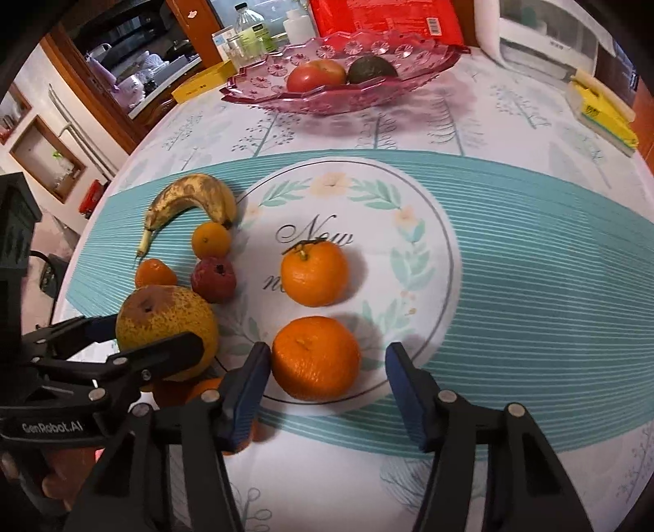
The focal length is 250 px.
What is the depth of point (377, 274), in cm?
15.7
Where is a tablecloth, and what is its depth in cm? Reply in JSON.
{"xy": [531, 266], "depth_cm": 13.1}
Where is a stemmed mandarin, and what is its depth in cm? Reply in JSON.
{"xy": [315, 273], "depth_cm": 13.2}
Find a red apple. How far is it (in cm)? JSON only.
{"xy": [316, 76], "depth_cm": 19.3}
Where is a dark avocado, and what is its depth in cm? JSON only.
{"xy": [373, 70], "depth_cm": 18.6}
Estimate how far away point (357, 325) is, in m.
0.147
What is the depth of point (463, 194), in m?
0.164
